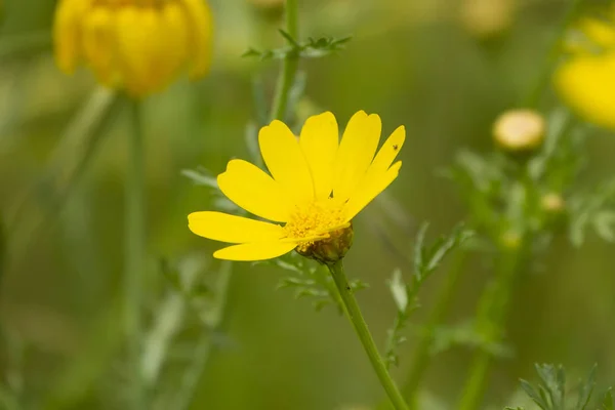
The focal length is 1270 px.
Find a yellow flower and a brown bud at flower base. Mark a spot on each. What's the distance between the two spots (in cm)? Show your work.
Yellow flower: at (302, 189), depth ≈ 26.3 cm
Brown bud at flower base: at (329, 246), depth ≈ 24.3 cm
Gap in the image plane ≈ 1.2 cm
Depth gap = 26.3 - 24.3 = 2.0 cm
Distance = √(gap in the image plane² + depth gap²) = √(1.2² + 2.0²) = 2.3 cm
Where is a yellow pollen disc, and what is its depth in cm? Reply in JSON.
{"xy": [315, 221], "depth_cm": 25.5}
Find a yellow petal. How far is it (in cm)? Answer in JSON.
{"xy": [232, 228], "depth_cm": 25.2}
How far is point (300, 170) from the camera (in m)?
0.263
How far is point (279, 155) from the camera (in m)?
0.262
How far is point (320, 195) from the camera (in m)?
0.262
